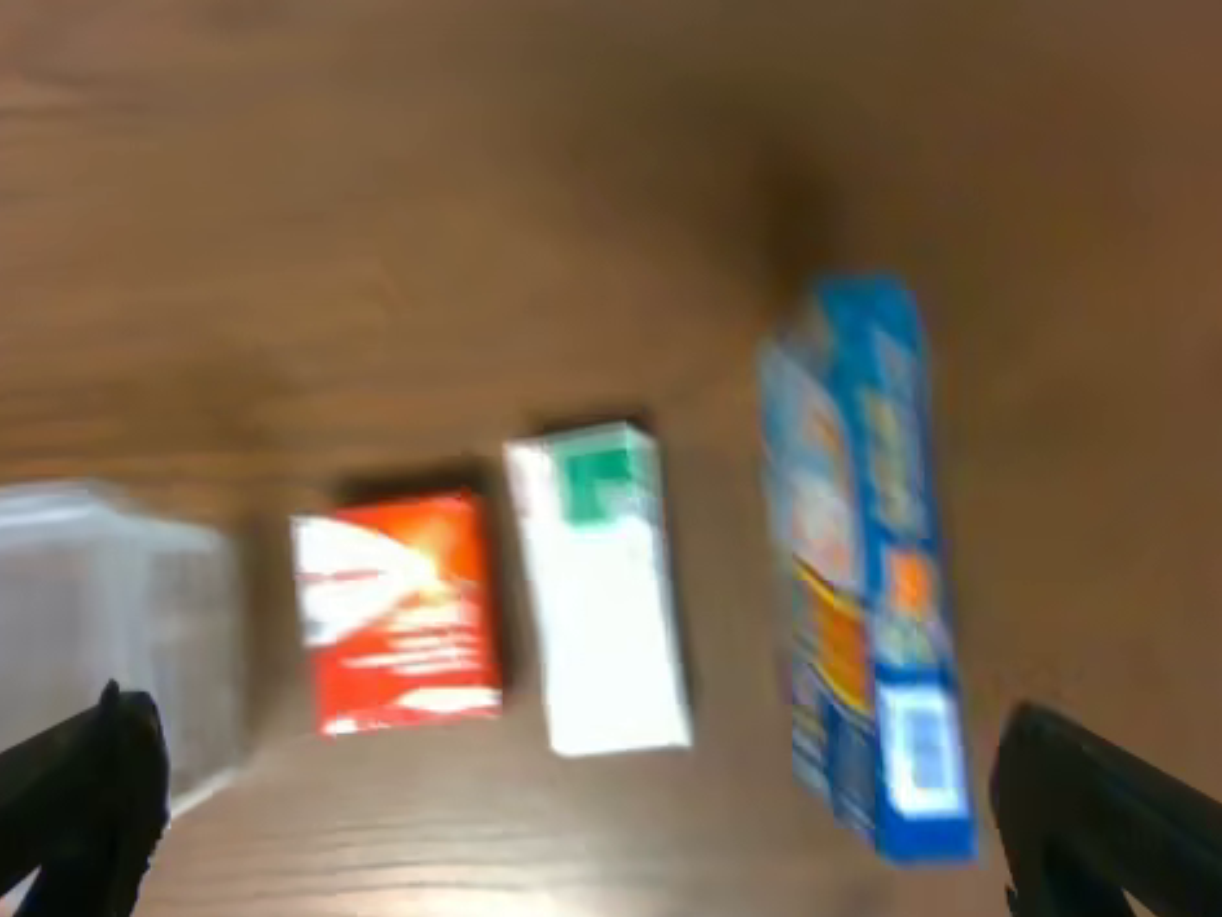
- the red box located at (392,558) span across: 2.8 inches
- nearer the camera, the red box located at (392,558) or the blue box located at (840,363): The blue box
